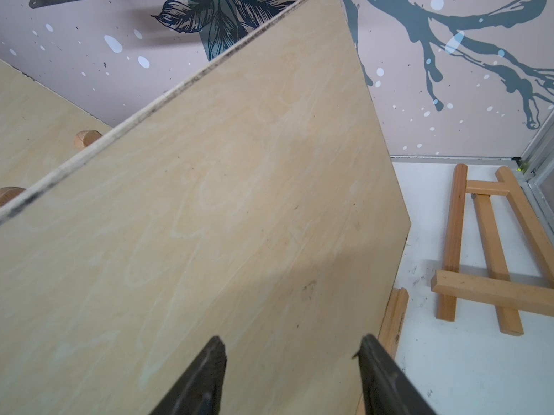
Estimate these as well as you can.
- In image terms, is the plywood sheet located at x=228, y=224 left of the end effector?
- yes
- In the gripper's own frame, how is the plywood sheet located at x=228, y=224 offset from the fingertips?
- left by 0.036 m, then up by 0.022 m, then forward by 0.053 m
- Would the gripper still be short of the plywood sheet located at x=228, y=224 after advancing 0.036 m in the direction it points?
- yes
